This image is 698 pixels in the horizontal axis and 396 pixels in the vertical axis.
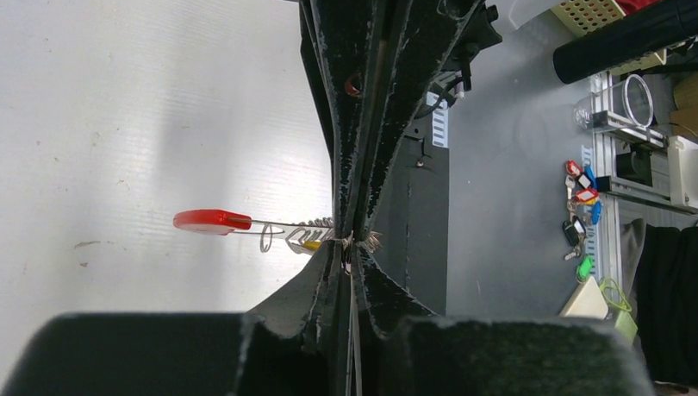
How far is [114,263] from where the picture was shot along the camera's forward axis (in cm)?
30.6

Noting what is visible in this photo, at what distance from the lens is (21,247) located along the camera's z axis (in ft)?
0.91

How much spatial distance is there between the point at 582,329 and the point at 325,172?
0.39 m

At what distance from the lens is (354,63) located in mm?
98

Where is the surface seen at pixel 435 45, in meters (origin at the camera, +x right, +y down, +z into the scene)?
(0.022, -0.039, 0.096)

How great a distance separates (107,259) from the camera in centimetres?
30.4

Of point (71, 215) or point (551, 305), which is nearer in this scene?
point (71, 215)

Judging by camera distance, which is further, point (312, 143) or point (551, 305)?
point (551, 305)

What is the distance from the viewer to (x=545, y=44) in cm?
66.3

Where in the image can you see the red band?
[212, 221]

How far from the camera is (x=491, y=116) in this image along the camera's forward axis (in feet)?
1.86

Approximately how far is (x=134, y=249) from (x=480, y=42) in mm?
397

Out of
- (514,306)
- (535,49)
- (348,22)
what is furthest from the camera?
(535,49)

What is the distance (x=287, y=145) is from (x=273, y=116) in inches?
1.28

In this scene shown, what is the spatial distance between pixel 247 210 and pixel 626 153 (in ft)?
2.57

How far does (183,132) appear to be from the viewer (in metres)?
0.34

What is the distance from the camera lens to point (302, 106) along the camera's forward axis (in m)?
0.41

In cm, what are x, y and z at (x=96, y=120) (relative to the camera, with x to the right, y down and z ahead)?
(-21.2, -6.5, 31.2)
